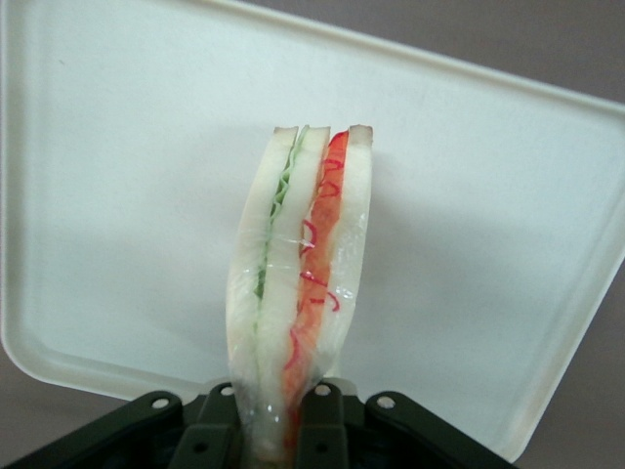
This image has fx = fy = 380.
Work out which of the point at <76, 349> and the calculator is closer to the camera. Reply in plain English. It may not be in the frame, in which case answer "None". None
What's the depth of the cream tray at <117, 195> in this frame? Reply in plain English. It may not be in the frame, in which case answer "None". 0.238 m from the camera.
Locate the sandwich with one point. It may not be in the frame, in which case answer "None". <298, 283>
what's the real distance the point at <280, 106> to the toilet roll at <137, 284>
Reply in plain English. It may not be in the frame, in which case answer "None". None
